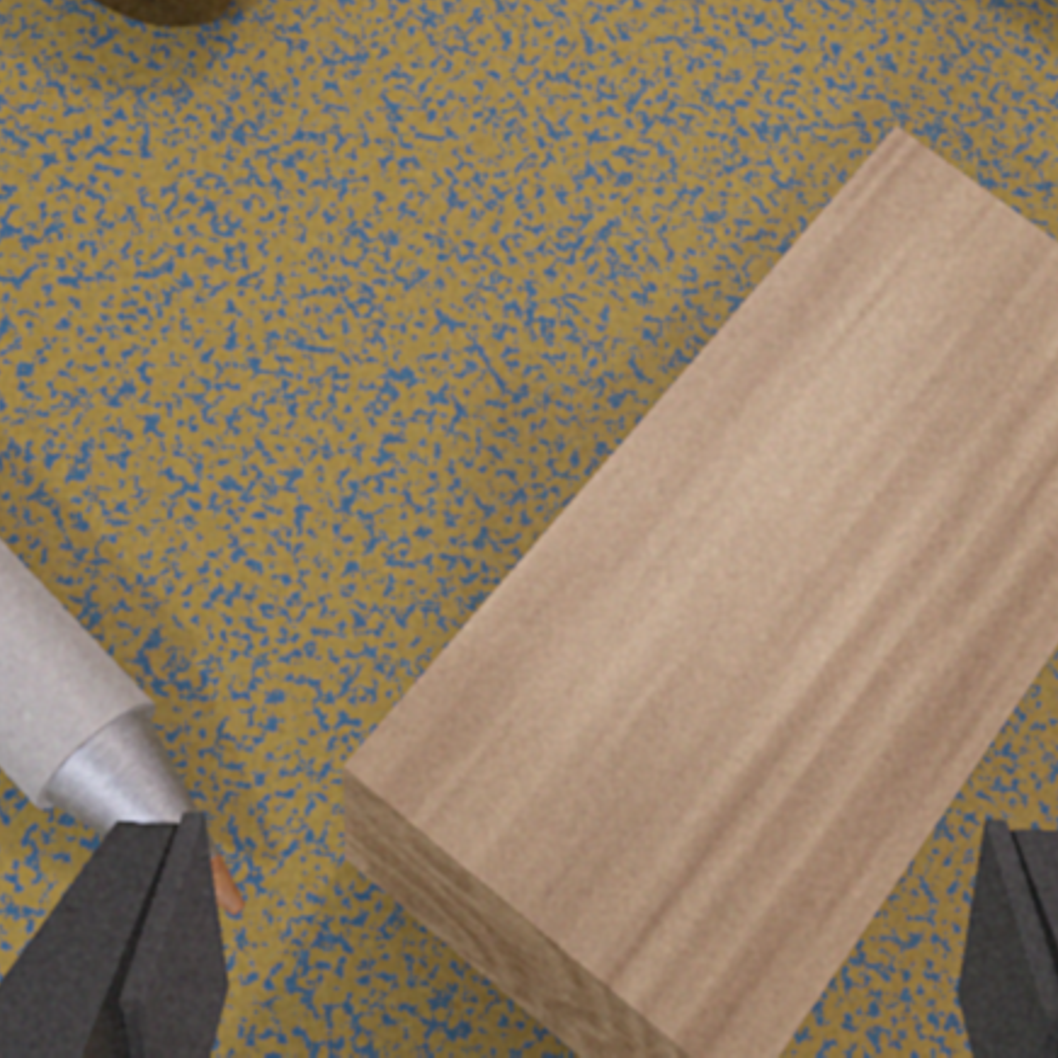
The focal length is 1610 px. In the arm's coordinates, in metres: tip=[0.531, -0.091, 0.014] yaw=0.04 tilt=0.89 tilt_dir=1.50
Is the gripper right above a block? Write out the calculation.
Block: at (780, 624)
Where the gripper would land if it went straight down: (494, 988)
Gap right in the image ≈ 0.021 m
Gap up in the image ≈ 0.029 m
Image right, in the arm's axes = (cos(yaw), sin(yaw)) = (cos(0.04), sin(0.04)) = (0.999, 0.040)
Image up, in the arm's axes = (-sin(yaw), cos(yaw)) = (-0.040, 0.999)
Move = gap right × image right + gap up × image up = 0.021 × (0.999, 0.040) + 0.029 × (-0.040, 0.999) = (0.020, 0.030) m
Target = tip + move = (0.531, -0.091) + (0.020, 0.030) = (0.551, -0.061) m
Length of the move = √(0.020² + 0.030²) = 0.036 m
Lined up (within 0.02 m)? 0.036 ≥ 0.02, so no
